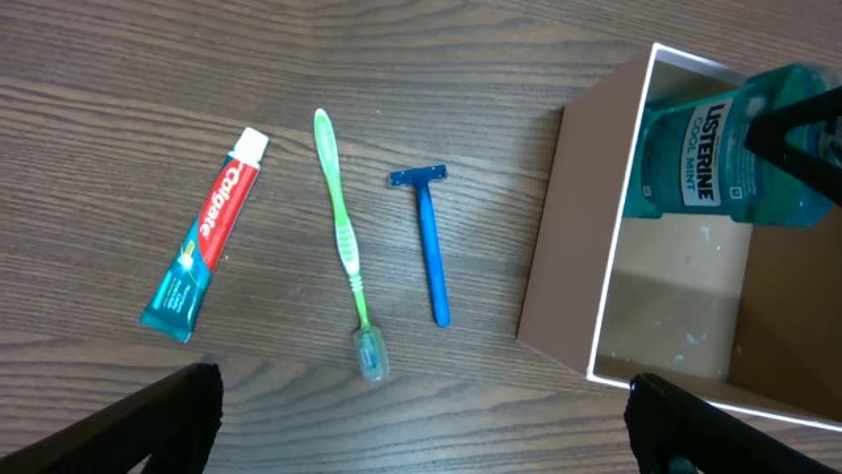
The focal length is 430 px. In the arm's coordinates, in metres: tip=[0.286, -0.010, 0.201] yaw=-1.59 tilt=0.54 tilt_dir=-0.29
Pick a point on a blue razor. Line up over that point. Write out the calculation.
Blue razor: at (419, 177)
Spot straight below the gripper: (373, 302)
Offset right in the image ≈ 0.029 m
Offset up in the image ≈ 0.088 m
Image right, in the arm's axes = (cos(yaw), sin(yaw)) = (cos(-1.59), sin(-1.59)) = (-0.019, -1.000)
Image up, in the arm's axes = (-sin(yaw), cos(yaw)) = (1.000, -0.019)
Move = offset right × image right + offset up × image up = 0.029 × (-0.019, -1.000) + 0.088 × (1.000, -0.019) = (0.087, -0.031) m
Target = tip + move = (0.286, -0.010) + (0.087, -0.031) = (0.373, -0.041) m
Distance to move = √(0.087² + (-0.031)²) = 0.092 m
Lined up already (within 0.02 m)? 0.092 ≥ 0.02, so no
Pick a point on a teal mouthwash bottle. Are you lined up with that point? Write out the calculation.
Teal mouthwash bottle: at (700, 175)
Spot straight below the gripper: (373, 302)
Offset right in the image ≈ 0.160 m
Offset up in the image ≈ 0.075 m
Image right, in the arm's axes = (cos(yaw), sin(yaw)) = (cos(-1.59), sin(-1.59)) = (-0.019, -1.000)
Image up, in the arm's axes = (-sin(yaw), cos(yaw)) = (1.000, -0.019)
Move = offset right × image right + offset up × image up = 0.160 × (-0.019, -1.000) + 0.075 × (1.000, -0.019) = (0.072, -0.161) m
Target = tip + move = (0.286, -0.010) + (0.072, -0.161) = (0.358, -0.171) m
Distance to move = √(0.072² + (-0.161)²) = 0.176 m
Lined up (within 0.02 m)? 0.176 ≥ 0.02, so no
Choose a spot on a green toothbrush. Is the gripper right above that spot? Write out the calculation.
Green toothbrush: at (370, 342)
Spot straight below the gripper: (373, 302)
Offset right in the image ≈ -0.003 m
Offset up in the image ≈ -0.024 m
Image right, in the arm's axes = (cos(yaw), sin(yaw)) = (cos(-1.59), sin(-1.59)) = (-0.019, -1.000)
Image up, in the arm's axes = (-sin(yaw), cos(yaw)) = (1.000, -0.019)
Move = offset right × image right + offset up × image up = -0.003 × (-0.019, -1.000) + (-0.024) × (1.000, -0.019) = (-0.024, 0.003) m
Target = tip + move = (0.286, -0.010) + (-0.024, 0.003) = (0.262, -0.007) m
Distance to move = √((-0.024)² + 0.003²) = 0.024 m
Lined up (within 0.02 m)? 0.024 ≥ 0.02, so no
